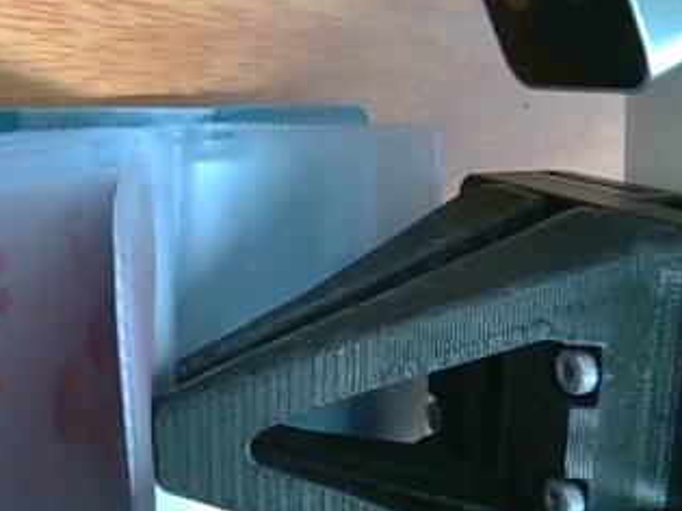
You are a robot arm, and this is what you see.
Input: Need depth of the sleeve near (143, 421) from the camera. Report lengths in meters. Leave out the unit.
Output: 0.115
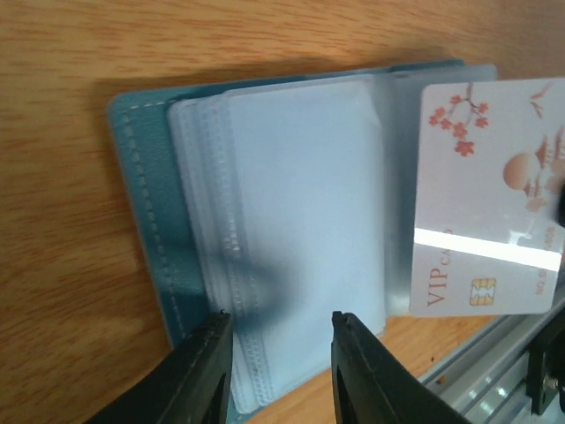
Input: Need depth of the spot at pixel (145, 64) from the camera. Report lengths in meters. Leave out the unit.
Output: 0.083
